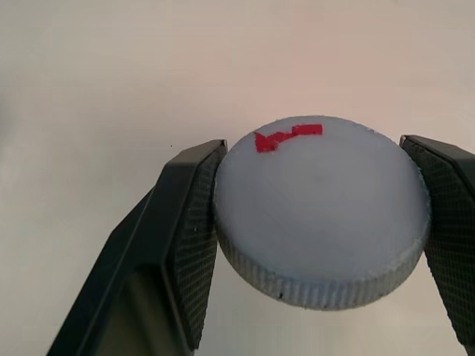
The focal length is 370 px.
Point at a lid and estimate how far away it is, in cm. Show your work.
Location: (321, 207)
Edge pixels: (215, 213), (430, 213)
Size in pixels = 430 − 215 = 215 px
Actual size ≈ 4.5 cm
Depth = focal length × actual size / size in pixels = 370 × 4.5 / 215 = 7.7 cm
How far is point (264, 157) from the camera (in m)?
0.084
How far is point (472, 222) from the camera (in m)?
0.065
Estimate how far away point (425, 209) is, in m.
0.078
